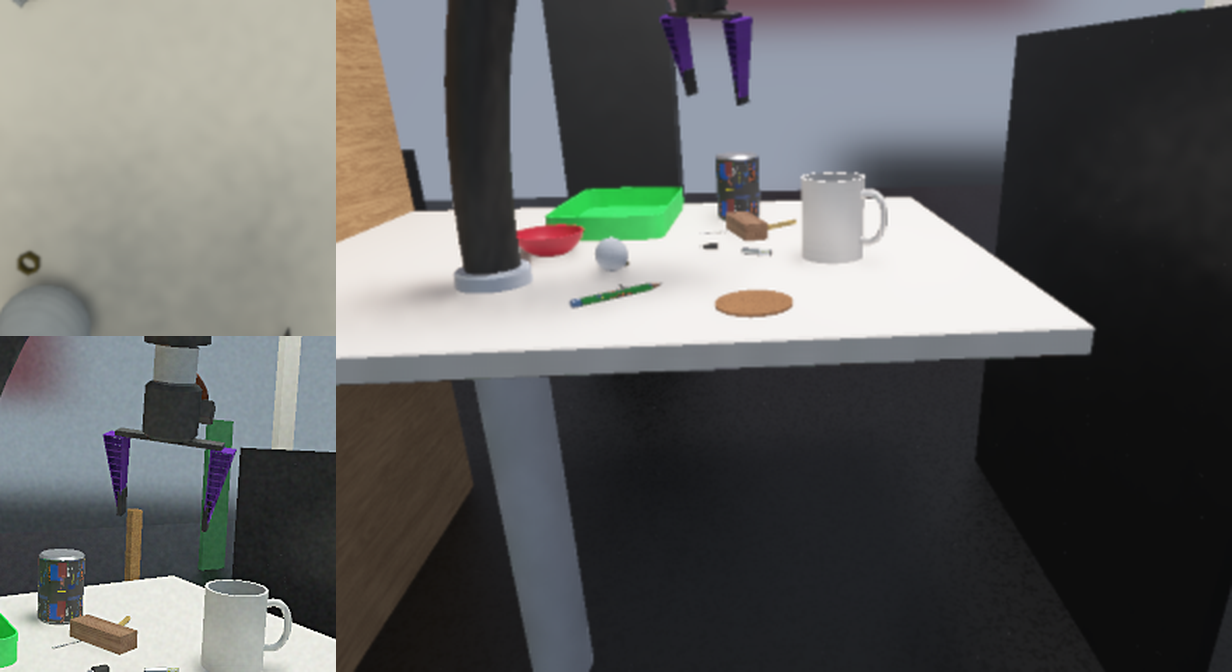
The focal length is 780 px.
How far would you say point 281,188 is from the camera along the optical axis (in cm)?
34.1

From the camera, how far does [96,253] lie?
366 millimetres

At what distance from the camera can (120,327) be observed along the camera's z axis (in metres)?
0.38

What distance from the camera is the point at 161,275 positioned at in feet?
1.19
